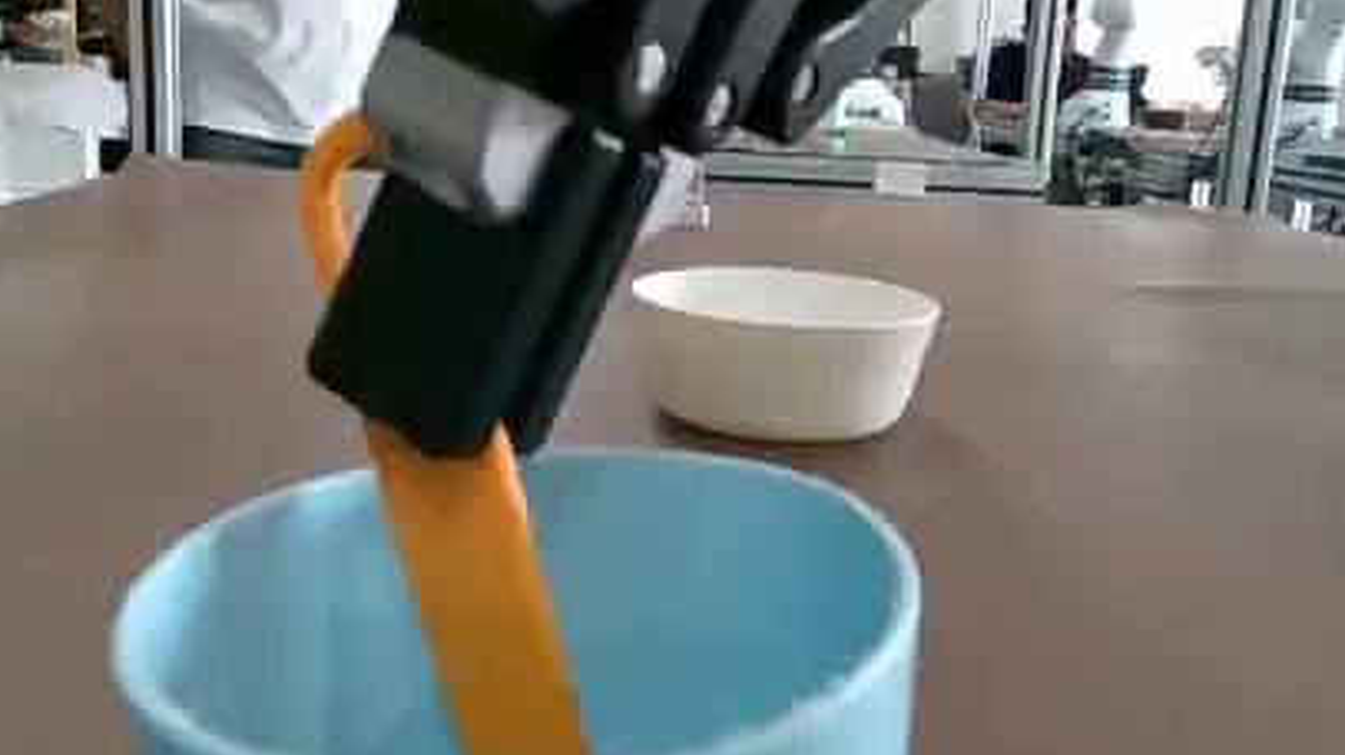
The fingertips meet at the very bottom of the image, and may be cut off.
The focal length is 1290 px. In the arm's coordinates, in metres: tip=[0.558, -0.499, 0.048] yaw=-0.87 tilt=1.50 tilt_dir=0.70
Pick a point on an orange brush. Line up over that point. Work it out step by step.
Orange brush: pixel (472, 591)
Going straight down, the gripper lands at: (570, 746)
Gap right in the image ≈ -0.010 m
Gap up in the image ≈ -0.014 m (as if seen from straight overhead; perspective puts the point's pixel above the landing spot)
Image right, in the arm's axes = (cos(yaw), sin(yaw)) = (cos(-0.87), sin(-0.87)) = (0.645, -0.764)
Image up, in the arm's axes = (-sin(yaw), cos(yaw)) = (0.764, 0.645)
Move = gap right × image right + gap up × image up = -0.010 × (0.645, -0.764) + (-0.014) × (0.764, 0.645) = (-0.017, -0.001) m
Target = tip + move = (0.558, -0.499) + (-0.017, -0.001) = (0.541, -0.500) m
Length of the move = √((-0.017)² + (-0.001)²) = 0.017 m
Lined up before the move (within 0.02 m)? 0.017 < 0.02, so yes
